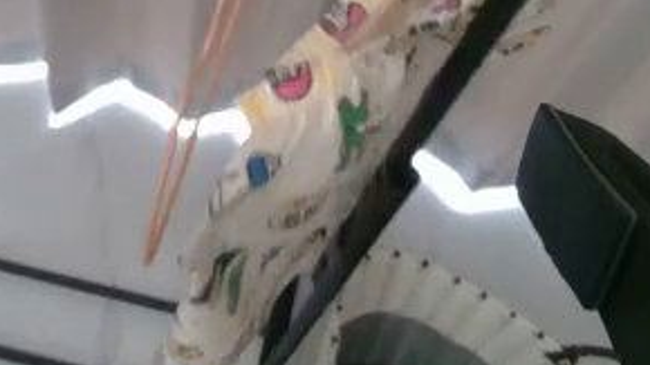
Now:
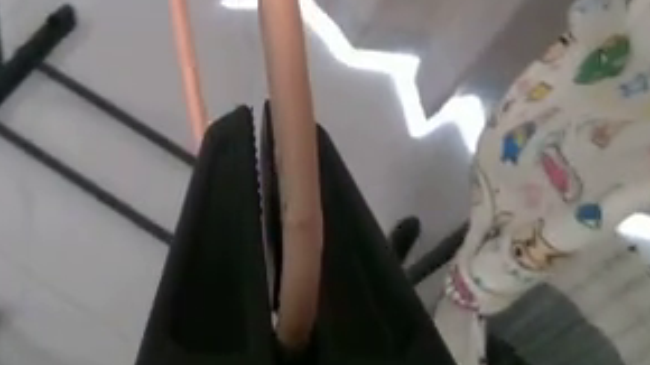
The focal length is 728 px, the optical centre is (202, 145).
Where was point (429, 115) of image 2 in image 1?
hidden
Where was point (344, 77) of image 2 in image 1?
[182, 149]
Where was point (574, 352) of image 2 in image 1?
out of view
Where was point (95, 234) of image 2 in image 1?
out of view
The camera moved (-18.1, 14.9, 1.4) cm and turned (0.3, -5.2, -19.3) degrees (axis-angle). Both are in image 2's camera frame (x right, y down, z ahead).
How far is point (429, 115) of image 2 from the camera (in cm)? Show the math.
In image 1: hidden, so can't triangulate
Depth by eye ≈ 132.1 cm
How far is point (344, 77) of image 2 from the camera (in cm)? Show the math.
In image 1: (182, 149)
Lens distortion: small
Without the rotation = (182, 149) rotated by (-0.3, 5.2, 19.3) degrees = (246, 157)
Disparity in x = 246 - 344 = -98 px
Pixels from centre = 246 - 202 = 44 px
Depth = (focal length × move right - pixels from centre × move ahead) / disparity = (728 × (-18.1) - 44 × 1.4) / (-98) = (-13176.8 - 61.6) / (-98) = -13238.4 / (-98) = 135.1 cm
